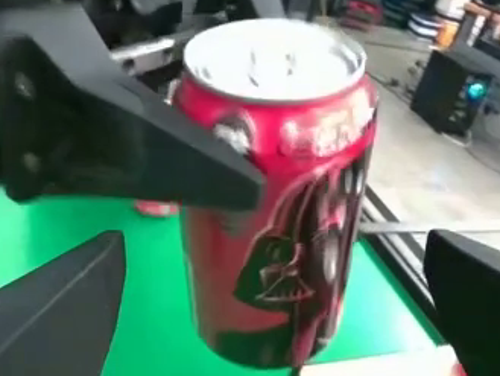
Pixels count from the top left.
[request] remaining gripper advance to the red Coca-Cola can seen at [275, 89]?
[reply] 0.036 meters.
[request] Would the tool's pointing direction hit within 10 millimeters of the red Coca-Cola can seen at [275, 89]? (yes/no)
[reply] No.
